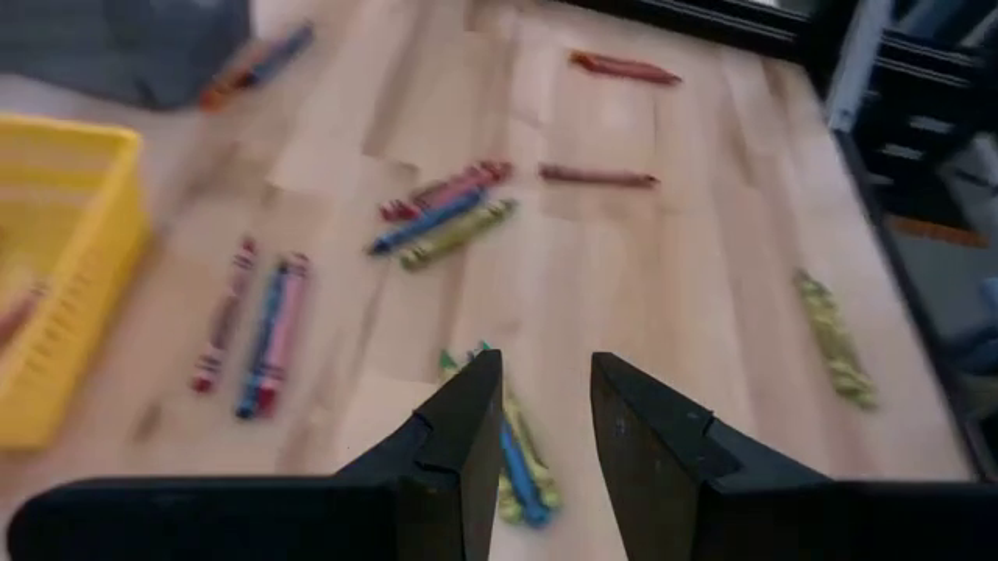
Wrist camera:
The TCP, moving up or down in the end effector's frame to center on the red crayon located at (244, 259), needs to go 26 millimeters down.
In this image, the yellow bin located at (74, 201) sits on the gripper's left.
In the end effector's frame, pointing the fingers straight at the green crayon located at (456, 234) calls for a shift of 40 millimeters to the left and 23 millimeters down.
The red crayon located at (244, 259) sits 229 millimeters from the gripper's fingertips.
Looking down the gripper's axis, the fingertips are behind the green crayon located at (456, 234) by 211 millimeters.
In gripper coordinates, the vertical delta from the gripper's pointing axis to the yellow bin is 7 millimeters up.
